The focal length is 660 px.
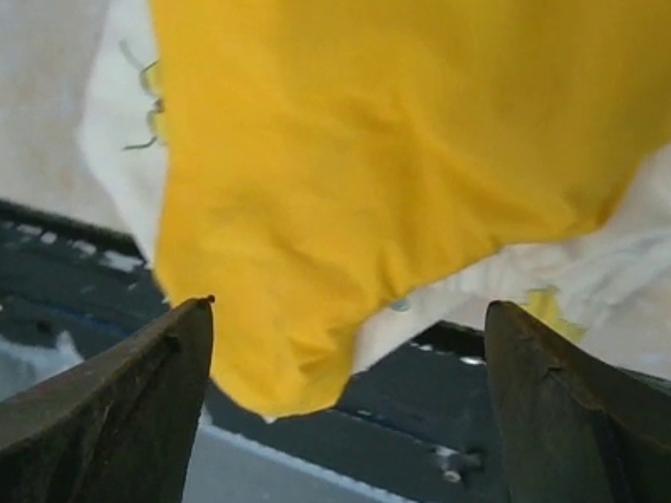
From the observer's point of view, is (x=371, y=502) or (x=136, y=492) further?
(x=371, y=502)

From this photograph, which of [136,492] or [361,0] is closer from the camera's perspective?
[136,492]

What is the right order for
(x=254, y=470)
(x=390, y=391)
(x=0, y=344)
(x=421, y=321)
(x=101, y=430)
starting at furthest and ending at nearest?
1. (x=0, y=344)
2. (x=254, y=470)
3. (x=390, y=391)
4. (x=421, y=321)
5. (x=101, y=430)

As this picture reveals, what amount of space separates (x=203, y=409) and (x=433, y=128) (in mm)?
283

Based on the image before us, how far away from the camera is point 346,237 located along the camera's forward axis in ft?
0.866

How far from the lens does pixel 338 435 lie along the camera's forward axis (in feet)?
1.275

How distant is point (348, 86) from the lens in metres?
0.238

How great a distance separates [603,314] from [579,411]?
0.581 feet

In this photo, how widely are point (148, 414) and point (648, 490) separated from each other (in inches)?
2.89

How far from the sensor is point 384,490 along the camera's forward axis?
1.296 feet

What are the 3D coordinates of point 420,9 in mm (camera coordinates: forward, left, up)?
(210, -28, 80)

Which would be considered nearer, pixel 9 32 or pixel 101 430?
pixel 101 430

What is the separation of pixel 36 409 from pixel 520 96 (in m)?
0.172

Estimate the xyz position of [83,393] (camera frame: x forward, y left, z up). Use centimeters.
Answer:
(9.3, 3.5, -1.9)

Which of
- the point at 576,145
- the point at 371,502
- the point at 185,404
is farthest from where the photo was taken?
the point at 371,502

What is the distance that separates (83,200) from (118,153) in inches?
3.87

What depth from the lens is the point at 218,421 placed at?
43.9 centimetres

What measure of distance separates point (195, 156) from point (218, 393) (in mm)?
185

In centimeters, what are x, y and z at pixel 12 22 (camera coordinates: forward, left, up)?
(35.1, 17.3, 12.3)

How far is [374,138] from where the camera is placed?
24.4 centimetres

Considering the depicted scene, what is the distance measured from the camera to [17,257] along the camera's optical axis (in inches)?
18.00

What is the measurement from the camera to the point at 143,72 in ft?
0.941

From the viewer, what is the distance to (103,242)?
0.411 m
